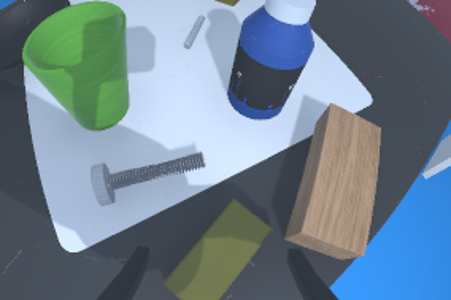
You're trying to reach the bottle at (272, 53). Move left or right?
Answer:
Right.
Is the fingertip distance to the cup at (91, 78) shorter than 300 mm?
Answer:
Yes.
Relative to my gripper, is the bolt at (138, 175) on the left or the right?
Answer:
Left.
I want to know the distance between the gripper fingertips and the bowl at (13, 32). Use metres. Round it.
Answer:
Around 0.35 m.
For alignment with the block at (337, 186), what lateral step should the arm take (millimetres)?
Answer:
81 mm to the right.
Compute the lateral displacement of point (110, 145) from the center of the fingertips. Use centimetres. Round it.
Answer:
9 cm to the left.
